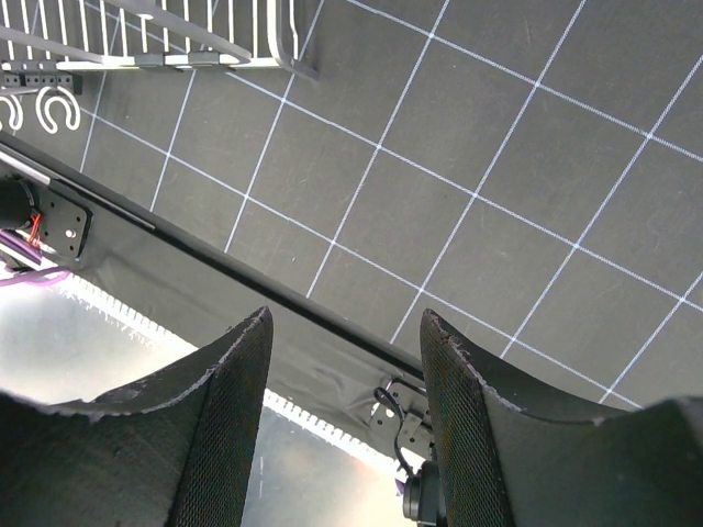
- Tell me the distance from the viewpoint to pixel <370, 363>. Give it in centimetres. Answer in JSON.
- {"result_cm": 47.3}
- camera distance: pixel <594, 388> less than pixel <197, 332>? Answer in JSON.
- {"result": true}
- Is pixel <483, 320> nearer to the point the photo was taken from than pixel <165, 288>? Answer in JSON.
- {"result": true}
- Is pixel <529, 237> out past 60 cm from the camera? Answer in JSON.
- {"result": false}
